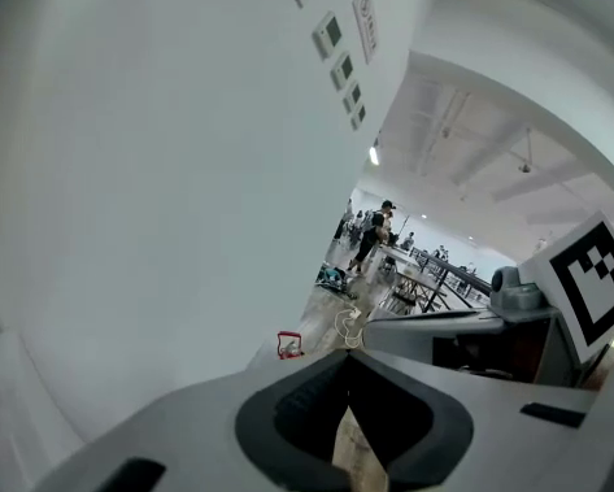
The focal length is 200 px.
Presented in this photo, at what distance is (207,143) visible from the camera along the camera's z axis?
284 millimetres

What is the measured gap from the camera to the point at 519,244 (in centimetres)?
314.2

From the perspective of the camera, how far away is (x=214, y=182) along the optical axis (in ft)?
1.093

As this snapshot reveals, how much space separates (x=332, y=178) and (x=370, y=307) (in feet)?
7.392

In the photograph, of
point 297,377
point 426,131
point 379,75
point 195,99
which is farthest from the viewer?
point 426,131

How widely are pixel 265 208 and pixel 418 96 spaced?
3769 millimetres

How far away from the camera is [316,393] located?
7.5cm

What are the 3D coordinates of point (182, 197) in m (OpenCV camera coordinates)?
(-0.198, -0.076, 0.291)

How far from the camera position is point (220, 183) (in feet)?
1.127

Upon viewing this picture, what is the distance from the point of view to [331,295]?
8.419 feet

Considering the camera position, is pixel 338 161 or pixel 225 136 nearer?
pixel 225 136

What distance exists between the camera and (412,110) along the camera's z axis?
2.959m

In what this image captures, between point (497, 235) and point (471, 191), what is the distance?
1.362 metres

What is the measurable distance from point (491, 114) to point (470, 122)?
446 millimetres

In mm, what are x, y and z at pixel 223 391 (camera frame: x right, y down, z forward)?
(-35, 57, 66)

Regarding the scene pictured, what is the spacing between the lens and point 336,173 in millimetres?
778

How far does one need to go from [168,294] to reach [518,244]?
20.075 feet

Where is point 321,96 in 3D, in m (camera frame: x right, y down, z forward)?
(0.024, -0.395, 0.452)

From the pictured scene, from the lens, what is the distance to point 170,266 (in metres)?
0.319

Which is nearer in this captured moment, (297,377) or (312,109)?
(297,377)

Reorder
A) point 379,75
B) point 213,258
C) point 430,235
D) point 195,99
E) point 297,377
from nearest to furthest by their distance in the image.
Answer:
point 297,377
point 195,99
point 213,258
point 379,75
point 430,235

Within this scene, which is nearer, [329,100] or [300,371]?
[300,371]

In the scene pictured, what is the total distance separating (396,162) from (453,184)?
5.017 feet
